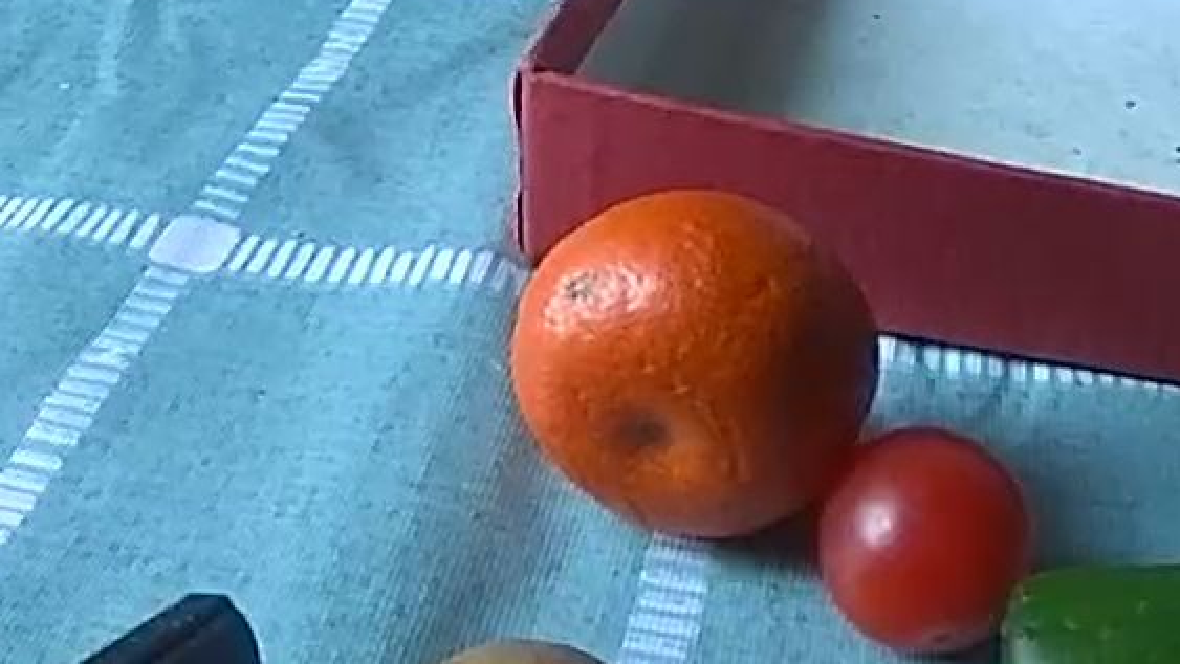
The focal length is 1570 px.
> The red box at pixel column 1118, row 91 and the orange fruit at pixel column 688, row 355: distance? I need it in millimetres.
Roughly 159 mm.
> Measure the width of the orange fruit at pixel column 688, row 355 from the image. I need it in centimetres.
Roughly 4 cm.
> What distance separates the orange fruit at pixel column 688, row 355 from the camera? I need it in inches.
Roughly 7 in.
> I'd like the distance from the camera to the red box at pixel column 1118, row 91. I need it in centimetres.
Roughly 31 cm.
